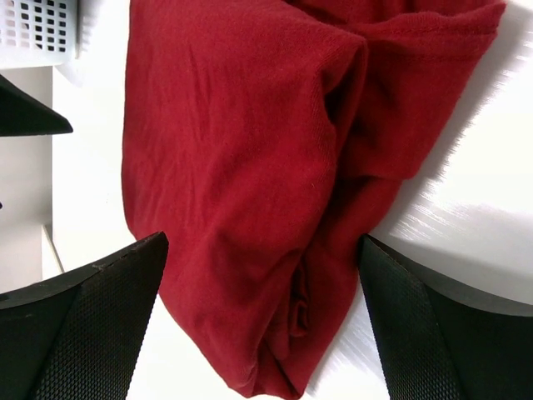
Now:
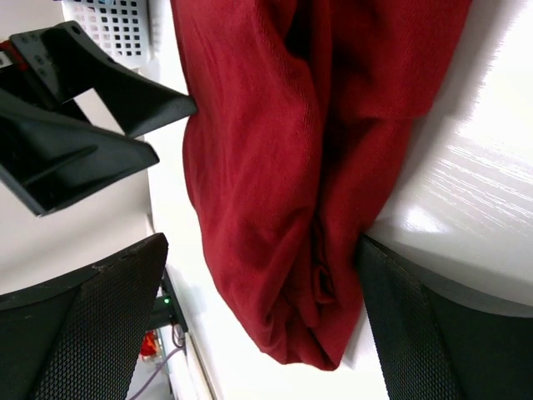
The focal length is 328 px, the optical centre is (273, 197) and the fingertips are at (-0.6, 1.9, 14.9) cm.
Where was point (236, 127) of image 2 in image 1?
[223, 163]
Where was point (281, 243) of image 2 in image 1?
[270, 281]
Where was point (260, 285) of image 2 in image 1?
[245, 322]
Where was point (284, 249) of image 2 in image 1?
[274, 287]
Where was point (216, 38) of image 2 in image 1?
[225, 79]
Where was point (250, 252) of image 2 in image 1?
[234, 289]
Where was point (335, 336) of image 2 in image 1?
[302, 367]
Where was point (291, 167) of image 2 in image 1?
[296, 214]
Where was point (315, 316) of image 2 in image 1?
[286, 349]
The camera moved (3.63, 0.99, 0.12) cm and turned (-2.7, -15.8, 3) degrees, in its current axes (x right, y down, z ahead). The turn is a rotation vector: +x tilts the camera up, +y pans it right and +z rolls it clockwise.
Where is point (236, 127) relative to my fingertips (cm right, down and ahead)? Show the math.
Match in image 1: (223, 163)
Lens distortion: small
With the camera's turn undone = (223, 163) rotated by (2.7, 15.8, -3) degrees = (312, 148)
Parallax in x = 312 - 236 = 76 px
Pixels from centre = 312 - 273 = 39 px
Depth = (focal length · move right - pixels from centre · move ahead) / parallax = (328 · 3.63 - 39 · 0.12) / 76 = (1190.64 - 4.68) / 76 = 1185.96 / 76 = 15.6 cm
Right of the camera = (x - centre x) · depth / focal length = (236 - 273) · 15.6 / 328 = -1.8 cm
Down from the camera = (y - centre y) · depth / focal length = (127 - 197) · 15.6 / 328 = -3.3 cm
Offset = (right, down, depth) - fingertips = (-1.8, -3.3, 15.6) - (-0.6, 1.9, 14.9) = (-1.2, -5.2, 0.7) cm
If I closed now, would that point be between the fingertips? no
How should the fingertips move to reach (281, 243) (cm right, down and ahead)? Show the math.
Match in image 1: (270, 281)
Lens distortion: small
With the camera's turn undone = (270, 281) rotated by (2.7, 15.8, -3) degrees = (366, 265)
Parallax in x = 366 - 281 = 85 px
Pixels from centre = 366 - 273 = 93 px
Depth = (focal length · move right - pixels from centre · move ahead) / parallax = (328 · 3.63 - 93 · 0.12) / 85 = (1190.64 - 11.16) / 85 = 1179.48 / 85 = 13.9 cm
Right of the camera = (x - centre x) · depth / focal length = (281 - 273) · 13.9 / 328 = 0.3 cm
Down from the camera = (y - centre y) · depth / focal length = (243 - 197) · 13.9 / 328 = 1.9 cm
Offset = (right, down, depth) - fingertips = (0.3, 1.9, 13.9) - (-0.6, 1.9, 14.9) = (0.9, 0.0, -1.0) cm
If I closed now, would that point be between the fingertips? yes
